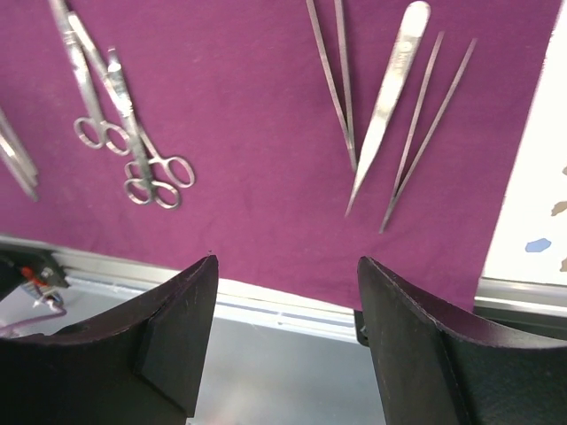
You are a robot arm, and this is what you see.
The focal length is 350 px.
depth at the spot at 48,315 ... 52.8 cm
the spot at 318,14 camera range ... 18.3 cm
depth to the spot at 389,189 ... 23.3 cm
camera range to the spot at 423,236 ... 24.8 cm
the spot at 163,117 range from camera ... 25.8 cm
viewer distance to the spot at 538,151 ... 19.2 cm
